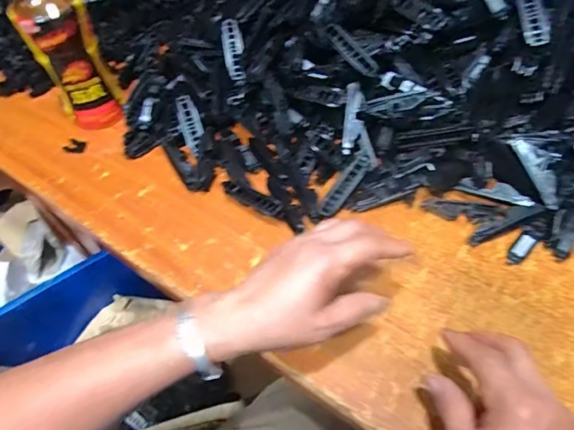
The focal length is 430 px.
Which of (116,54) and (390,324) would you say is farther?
(116,54)

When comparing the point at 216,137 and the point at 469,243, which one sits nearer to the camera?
the point at 469,243

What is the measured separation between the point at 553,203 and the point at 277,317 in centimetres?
31.0

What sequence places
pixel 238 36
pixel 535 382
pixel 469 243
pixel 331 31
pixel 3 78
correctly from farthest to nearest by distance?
pixel 3 78 → pixel 238 36 → pixel 331 31 → pixel 469 243 → pixel 535 382

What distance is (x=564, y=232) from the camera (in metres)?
0.420

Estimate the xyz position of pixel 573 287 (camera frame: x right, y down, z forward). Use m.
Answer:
(0.273, 0.069, 0.406)

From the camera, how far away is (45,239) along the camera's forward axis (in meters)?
0.964

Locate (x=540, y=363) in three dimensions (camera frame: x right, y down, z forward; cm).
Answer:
(21.8, 12.8, 36.6)

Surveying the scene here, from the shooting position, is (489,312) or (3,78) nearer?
(489,312)

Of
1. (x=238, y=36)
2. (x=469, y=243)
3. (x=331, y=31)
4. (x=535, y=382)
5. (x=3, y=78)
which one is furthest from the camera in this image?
(x=3, y=78)

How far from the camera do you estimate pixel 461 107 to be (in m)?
0.449

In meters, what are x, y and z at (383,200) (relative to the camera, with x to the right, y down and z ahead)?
(0.103, -0.015, 0.454)

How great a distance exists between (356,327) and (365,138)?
0.207 metres

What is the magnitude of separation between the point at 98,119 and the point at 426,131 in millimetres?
396

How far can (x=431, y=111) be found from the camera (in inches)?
17.60

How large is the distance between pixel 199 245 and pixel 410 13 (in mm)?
341

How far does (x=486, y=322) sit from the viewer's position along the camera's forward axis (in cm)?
38.9

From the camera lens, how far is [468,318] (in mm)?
391

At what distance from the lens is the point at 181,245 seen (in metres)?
0.447

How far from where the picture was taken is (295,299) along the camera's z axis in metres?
0.302

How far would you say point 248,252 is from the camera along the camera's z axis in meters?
0.441

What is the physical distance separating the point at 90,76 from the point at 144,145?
97 millimetres
